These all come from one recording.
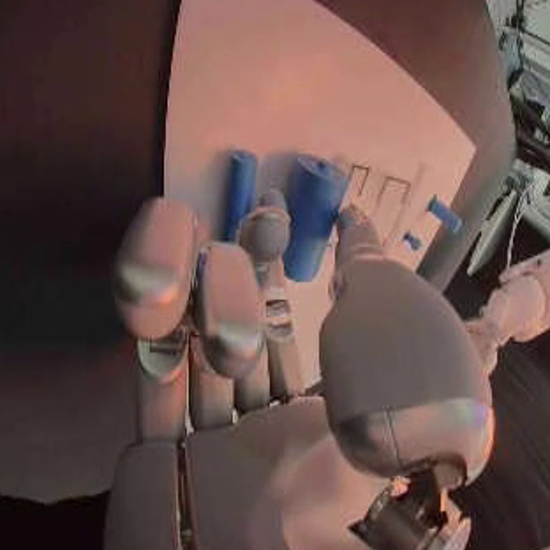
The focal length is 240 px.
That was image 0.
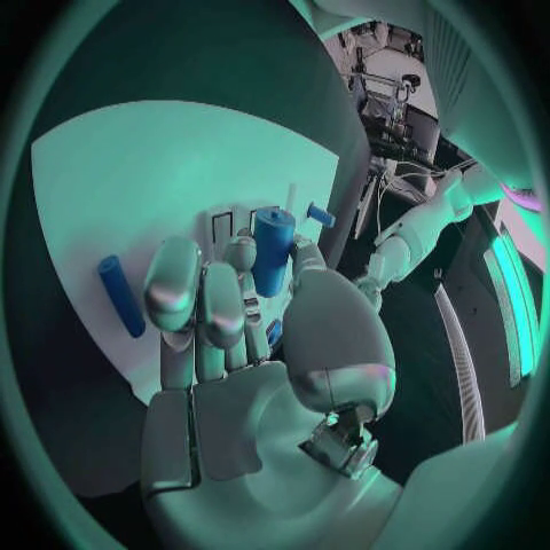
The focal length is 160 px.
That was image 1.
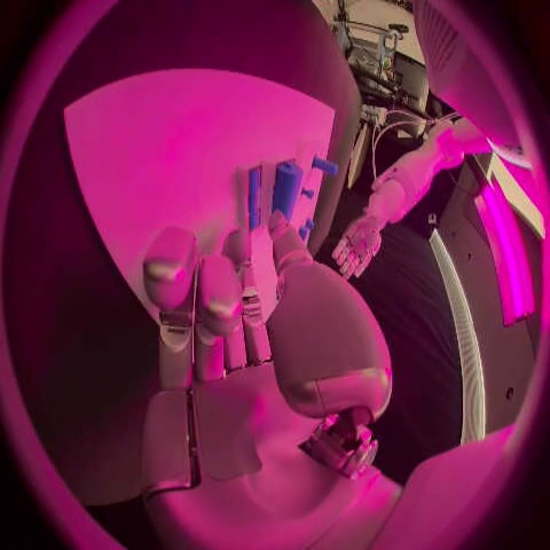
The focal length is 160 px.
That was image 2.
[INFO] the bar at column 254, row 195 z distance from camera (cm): 14.0
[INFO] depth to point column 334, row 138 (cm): 30.8
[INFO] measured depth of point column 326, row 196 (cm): 44.5
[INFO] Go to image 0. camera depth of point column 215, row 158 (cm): 11.4
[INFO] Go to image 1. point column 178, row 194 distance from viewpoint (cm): 9.0
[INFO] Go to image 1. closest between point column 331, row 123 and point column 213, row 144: point column 213, row 144
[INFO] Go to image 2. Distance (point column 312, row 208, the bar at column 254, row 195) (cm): 24.3
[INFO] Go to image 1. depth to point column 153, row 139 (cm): 6.3
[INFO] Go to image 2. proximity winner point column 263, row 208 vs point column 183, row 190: point column 183, row 190
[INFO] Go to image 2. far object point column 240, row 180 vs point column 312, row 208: point column 312, row 208
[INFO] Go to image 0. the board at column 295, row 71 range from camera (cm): 10.6
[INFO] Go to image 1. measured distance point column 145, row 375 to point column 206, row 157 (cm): 17.6
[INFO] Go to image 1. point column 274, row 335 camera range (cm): 32.7
